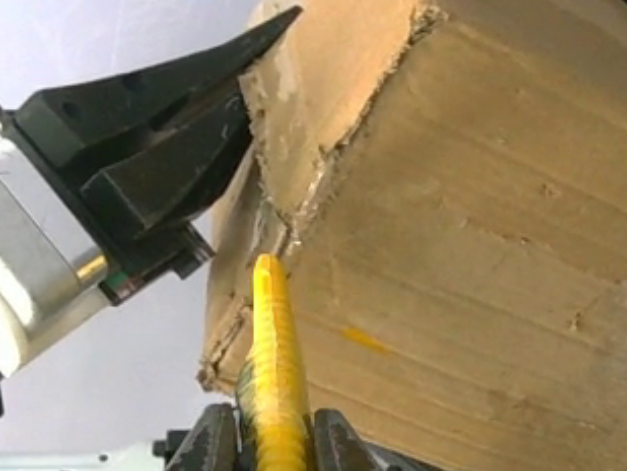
[request] For this image, is the point at (159, 463) less than 8 inches away from the camera? Format: JSON
[reply] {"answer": false}
[request] Find the distance between the point at (244, 139) and the camera. (Unit: inches) Format: JSON
[reply] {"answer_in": 11.5}
[request] Quick one: how much further out is the point at (530, 423) than the point at (331, 195), in inches? Format: JSON
[reply] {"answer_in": 2.1}
[request] Let me know the depth of the point at (354, 232). (Unit: inches) Format: JSON
[reply] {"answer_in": 9.4}
[request] What's the distance to the point at (524, 23) from the camera position, in inches? Format: JSON
[reply] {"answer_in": 9.6}
[request] Depth reading at the point at (43, 128), in inches? Format: JSON
[reply] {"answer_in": 9.3}
